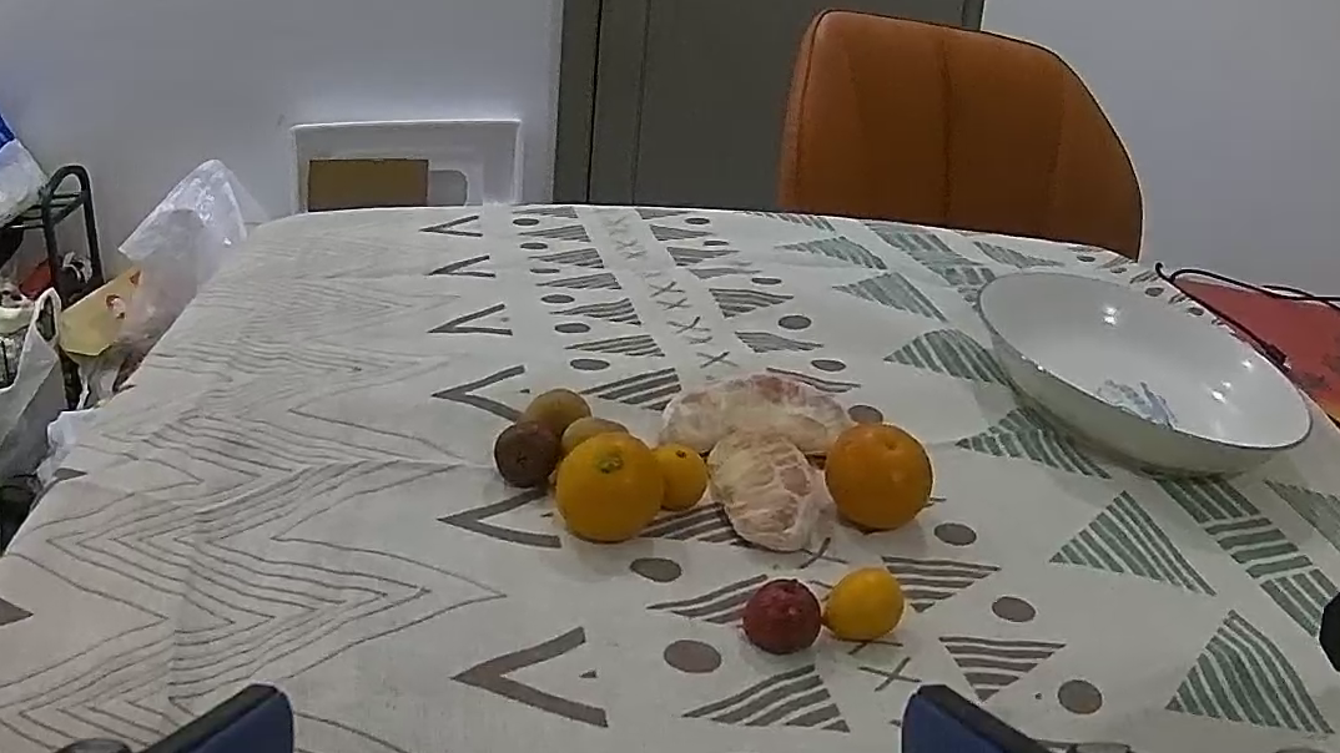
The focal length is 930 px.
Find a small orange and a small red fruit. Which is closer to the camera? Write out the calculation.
Small orange: at (878, 470), depth ≈ 33.9 cm
Small red fruit: at (782, 617), depth ≈ 28.8 cm
Compare the depths: 28.8 < 33.9
Answer: small red fruit
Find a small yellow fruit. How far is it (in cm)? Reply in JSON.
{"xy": [865, 606], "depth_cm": 29.4}
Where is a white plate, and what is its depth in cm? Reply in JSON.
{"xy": [1149, 380], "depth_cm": 48.7}
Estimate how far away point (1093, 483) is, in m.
0.394
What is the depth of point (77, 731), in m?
0.235
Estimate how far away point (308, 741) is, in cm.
24.2
